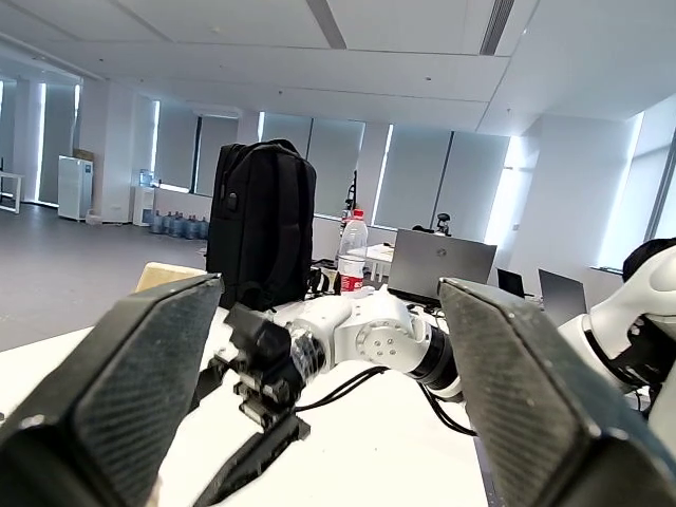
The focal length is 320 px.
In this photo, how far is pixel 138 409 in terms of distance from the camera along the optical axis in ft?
0.20

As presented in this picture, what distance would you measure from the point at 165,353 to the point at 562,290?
1160mm

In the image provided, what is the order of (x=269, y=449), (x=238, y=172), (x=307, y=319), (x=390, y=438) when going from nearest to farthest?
(x=269, y=449) → (x=307, y=319) → (x=390, y=438) → (x=238, y=172)

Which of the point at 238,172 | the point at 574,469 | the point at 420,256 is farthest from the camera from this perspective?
the point at 420,256

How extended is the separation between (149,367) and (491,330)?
71 millimetres

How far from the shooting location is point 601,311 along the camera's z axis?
29.4 cm

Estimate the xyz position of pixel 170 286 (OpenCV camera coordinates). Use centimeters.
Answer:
(-4.1, 0.4, 7.9)

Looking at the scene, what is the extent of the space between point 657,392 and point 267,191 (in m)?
0.71

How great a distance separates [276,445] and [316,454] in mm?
177

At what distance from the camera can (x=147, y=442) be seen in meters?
0.06

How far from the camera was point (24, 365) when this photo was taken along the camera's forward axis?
438 mm

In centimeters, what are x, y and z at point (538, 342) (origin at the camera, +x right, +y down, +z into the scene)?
(3.7, 1.4, 6.0)

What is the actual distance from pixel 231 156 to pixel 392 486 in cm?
72.4

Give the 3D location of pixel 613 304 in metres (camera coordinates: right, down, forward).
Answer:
(0.247, 0.031, 0.286)

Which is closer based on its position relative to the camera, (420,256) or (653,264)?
(653,264)

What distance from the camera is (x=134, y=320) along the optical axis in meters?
0.06

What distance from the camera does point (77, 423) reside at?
47 mm

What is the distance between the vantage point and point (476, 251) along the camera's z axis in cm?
108.9

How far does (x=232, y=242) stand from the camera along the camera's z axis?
29.93 inches

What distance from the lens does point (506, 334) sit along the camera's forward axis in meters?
0.07

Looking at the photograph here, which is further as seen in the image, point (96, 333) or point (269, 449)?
point (269, 449)

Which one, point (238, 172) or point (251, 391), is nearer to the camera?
point (251, 391)

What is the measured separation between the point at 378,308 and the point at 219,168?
2.082ft
